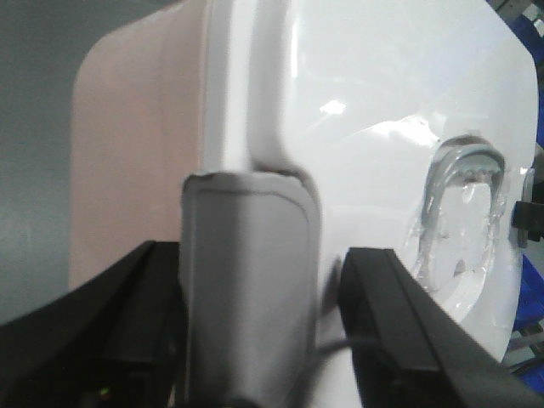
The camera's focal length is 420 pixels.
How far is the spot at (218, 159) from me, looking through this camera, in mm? ~108 mm
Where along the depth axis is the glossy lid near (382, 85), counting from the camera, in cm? ~12 cm
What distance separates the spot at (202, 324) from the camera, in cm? ~9 cm
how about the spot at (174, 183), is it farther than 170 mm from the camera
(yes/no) No
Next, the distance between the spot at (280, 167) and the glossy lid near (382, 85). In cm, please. ~4 cm
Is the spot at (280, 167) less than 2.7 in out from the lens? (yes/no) No
